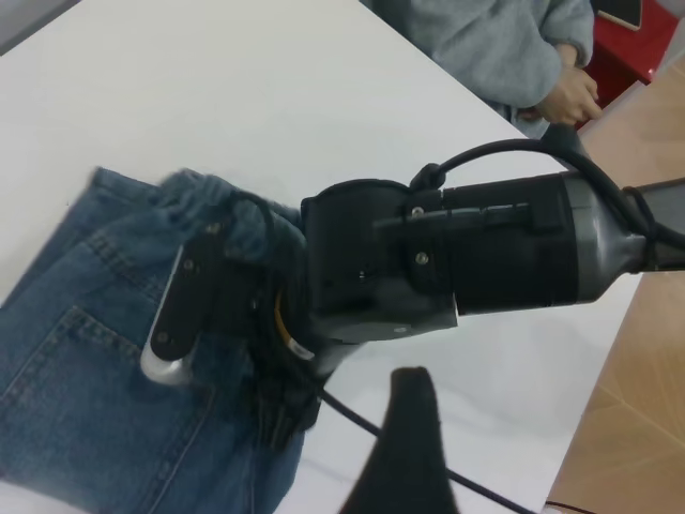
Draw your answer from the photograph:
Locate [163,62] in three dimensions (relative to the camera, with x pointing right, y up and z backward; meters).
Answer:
(-0.172, 0.186, -0.608)

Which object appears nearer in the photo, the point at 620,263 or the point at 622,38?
the point at 620,263

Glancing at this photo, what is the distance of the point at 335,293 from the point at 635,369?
1.638m

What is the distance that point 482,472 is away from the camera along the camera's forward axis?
1.711 ft

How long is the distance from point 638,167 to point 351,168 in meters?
1.692

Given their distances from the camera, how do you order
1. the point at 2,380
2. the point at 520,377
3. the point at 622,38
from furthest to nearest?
the point at 622,38 > the point at 520,377 > the point at 2,380

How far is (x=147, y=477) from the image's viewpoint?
1.413 feet

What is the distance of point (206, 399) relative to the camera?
462 millimetres

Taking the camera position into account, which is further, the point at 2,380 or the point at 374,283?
the point at 2,380

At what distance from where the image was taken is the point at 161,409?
0.450 metres

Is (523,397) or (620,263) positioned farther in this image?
(523,397)

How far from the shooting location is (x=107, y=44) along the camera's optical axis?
0.597 meters

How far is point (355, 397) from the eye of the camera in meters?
0.514

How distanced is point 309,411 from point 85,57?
37.9 cm

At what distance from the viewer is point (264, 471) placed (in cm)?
45.1

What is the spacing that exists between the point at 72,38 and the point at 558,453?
55.4cm

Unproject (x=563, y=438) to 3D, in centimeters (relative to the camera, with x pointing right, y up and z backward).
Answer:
(18.2, -14.8, -56.2)

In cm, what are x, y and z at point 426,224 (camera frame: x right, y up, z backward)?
(3.2, 1.7, -27.1)

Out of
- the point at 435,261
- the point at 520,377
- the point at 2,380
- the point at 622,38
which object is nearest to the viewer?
the point at 435,261

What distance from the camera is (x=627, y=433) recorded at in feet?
5.307

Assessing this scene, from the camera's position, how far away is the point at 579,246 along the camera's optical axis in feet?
0.875

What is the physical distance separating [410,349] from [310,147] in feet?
0.700

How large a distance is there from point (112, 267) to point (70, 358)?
0.238 ft
